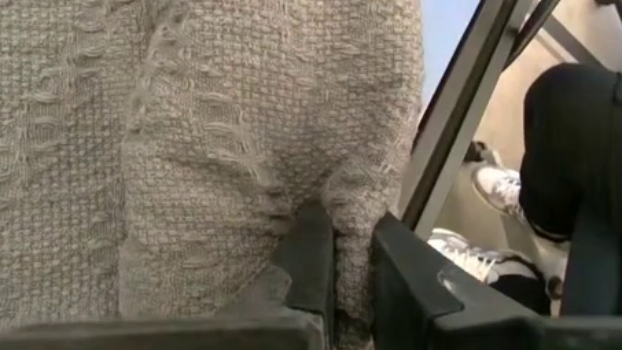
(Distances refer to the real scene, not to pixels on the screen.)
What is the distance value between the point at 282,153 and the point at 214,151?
1.6 cm

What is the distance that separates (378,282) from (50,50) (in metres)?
0.10

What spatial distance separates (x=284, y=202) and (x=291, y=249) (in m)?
0.03

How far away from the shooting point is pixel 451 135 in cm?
15.9

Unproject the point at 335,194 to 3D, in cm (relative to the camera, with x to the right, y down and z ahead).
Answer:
(0.5, 0.4, 10.0)

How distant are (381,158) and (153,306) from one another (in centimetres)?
6.4

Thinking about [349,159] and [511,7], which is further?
[511,7]

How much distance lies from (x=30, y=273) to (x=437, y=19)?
152 mm

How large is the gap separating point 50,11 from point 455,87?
13.1 cm

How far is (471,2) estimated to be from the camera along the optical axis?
16.8 centimetres

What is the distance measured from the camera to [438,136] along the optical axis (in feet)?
0.51

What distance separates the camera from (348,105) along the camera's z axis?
0.10m

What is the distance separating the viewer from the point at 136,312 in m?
0.11

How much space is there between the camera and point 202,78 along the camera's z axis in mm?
100

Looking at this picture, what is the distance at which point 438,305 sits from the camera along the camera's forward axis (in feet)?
0.20

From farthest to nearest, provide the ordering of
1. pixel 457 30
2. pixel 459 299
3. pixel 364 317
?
pixel 457 30, pixel 364 317, pixel 459 299

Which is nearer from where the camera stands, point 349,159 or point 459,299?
point 459,299

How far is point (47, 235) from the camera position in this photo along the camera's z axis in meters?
0.12

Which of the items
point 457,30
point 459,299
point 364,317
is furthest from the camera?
point 457,30

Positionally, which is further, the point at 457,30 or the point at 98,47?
the point at 457,30

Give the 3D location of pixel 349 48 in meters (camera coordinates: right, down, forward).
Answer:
(0.009, -0.029, 0.100)

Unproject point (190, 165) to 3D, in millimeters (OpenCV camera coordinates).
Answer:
(-28, -2, 102)

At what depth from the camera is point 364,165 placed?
0.328 feet
